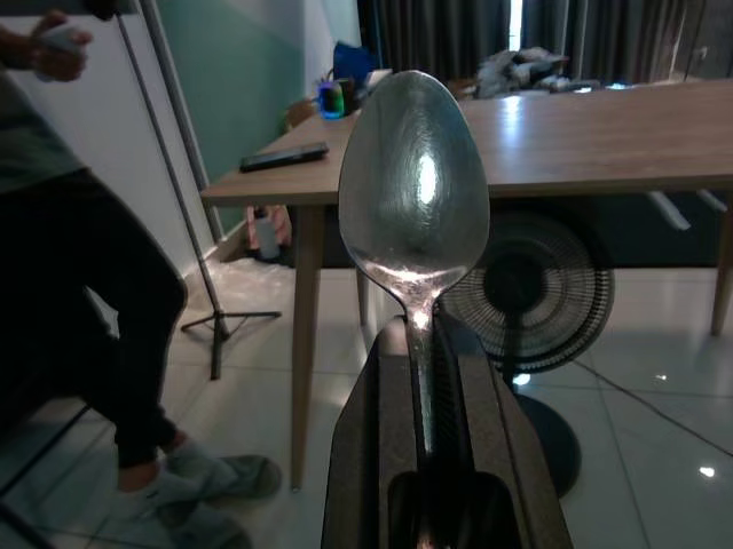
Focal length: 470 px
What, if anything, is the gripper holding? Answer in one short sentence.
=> The gripper is holding a shiny metal spoon.
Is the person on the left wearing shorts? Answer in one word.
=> No
What's the straight distance from the shiny metal spoon located at <412, 199> over to pixel <470, 452>? Tell me briefly.
=> Approximately 3 inches.
How far does pixel <209, 530> lie from the point of view of this shot? Tell me briefly.
=> Maybe 35 inches.
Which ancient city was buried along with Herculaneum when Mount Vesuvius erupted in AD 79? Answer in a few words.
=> Pompeii
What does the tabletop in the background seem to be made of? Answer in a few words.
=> Light brown wood
